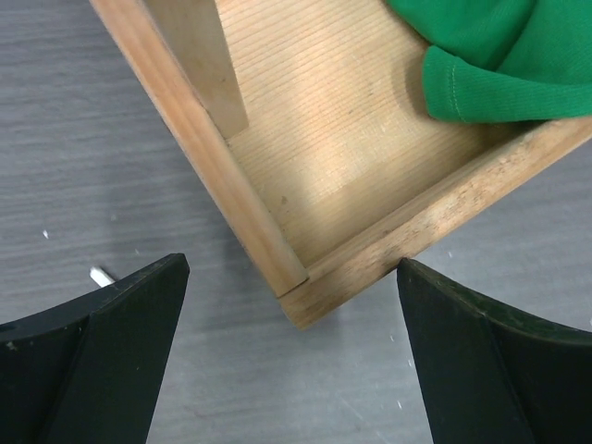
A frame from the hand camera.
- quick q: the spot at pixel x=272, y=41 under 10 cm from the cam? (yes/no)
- No.
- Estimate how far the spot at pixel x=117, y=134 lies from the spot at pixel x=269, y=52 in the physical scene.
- 9.3 cm.
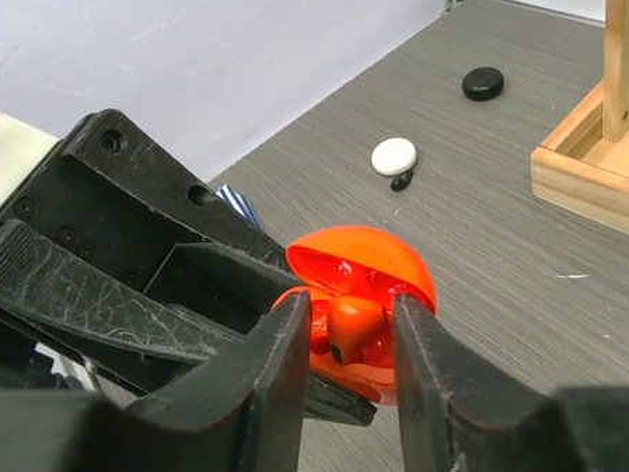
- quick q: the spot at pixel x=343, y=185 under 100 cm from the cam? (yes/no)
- Yes.
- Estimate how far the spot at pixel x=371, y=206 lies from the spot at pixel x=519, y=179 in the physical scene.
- 15.2 cm.
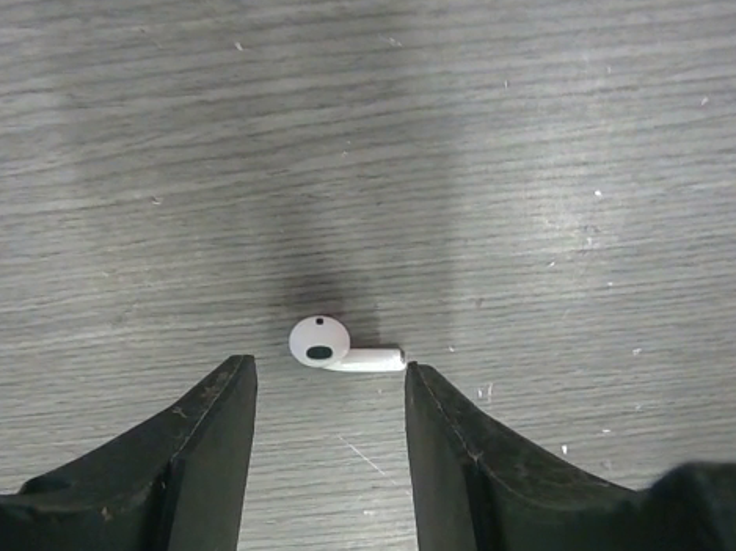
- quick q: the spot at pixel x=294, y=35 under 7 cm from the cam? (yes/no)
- No.
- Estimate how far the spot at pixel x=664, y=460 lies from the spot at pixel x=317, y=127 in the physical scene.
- 14.6 cm.
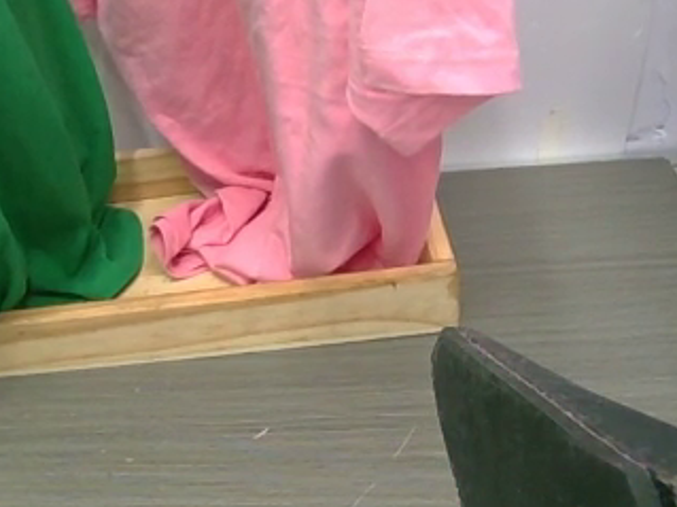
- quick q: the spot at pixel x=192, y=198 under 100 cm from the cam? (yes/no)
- Yes.
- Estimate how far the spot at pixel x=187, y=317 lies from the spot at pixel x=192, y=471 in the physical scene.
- 11.1 cm.
